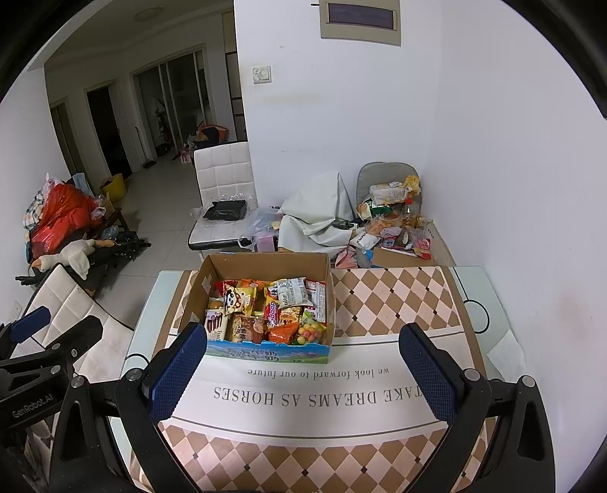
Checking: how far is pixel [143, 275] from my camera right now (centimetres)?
It's roughly 160.5 centimetres from the lens.
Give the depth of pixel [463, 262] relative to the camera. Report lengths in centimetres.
Close to 80.1 centimetres.
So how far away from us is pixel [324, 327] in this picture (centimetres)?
I'd estimate 53.2 centimetres.
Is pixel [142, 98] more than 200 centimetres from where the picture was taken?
Yes.
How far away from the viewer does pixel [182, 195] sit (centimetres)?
Its depth is about 246.8 centimetres.
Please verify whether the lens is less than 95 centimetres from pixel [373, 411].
Yes.
